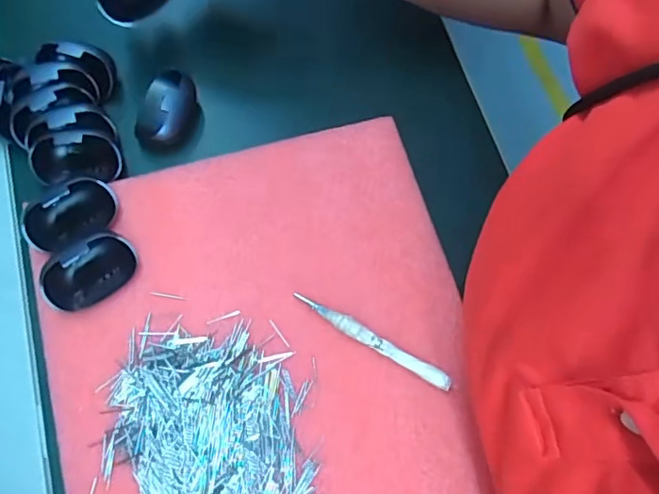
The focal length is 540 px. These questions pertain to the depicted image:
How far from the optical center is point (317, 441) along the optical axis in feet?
1.08

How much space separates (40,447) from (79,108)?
22.1 centimetres

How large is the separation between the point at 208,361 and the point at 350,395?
3.56 inches

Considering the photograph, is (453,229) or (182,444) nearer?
(182,444)

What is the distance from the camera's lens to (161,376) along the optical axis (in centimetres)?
33.1

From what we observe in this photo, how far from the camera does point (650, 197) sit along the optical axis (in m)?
0.19

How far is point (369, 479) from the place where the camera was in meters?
0.32

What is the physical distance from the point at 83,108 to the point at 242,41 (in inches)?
5.54

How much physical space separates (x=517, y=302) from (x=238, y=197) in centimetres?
20.9

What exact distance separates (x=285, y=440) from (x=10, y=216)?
0.786 feet

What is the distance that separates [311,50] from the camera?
0.43 m

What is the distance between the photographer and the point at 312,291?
0.36 metres

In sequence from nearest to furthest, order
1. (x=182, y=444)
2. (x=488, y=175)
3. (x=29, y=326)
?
1. (x=182, y=444)
2. (x=29, y=326)
3. (x=488, y=175)

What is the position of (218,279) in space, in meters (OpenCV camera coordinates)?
(-0.073, 0.021, 0.358)

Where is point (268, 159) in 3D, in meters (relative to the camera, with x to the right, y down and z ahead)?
(-0.044, -0.062, 0.387)

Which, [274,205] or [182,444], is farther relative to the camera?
[274,205]

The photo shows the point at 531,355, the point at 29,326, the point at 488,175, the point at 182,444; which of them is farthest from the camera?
the point at 488,175

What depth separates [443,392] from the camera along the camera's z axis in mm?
339

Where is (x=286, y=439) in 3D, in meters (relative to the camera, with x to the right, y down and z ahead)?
(-0.026, 0.116, 0.327)

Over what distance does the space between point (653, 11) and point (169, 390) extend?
304 millimetres

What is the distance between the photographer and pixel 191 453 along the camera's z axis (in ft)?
1.04

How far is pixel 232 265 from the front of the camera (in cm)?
36.2

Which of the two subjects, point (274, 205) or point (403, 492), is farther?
point (274, 205)
